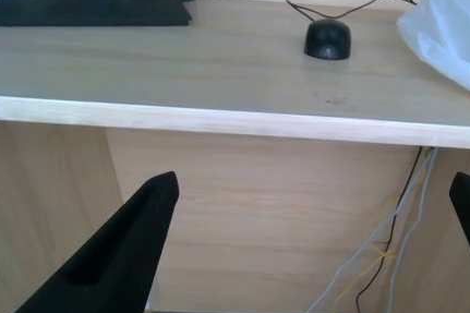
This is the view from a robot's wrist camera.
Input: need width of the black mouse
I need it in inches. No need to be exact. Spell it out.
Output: two inches
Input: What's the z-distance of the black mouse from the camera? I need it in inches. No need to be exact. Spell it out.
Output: fifteen inches
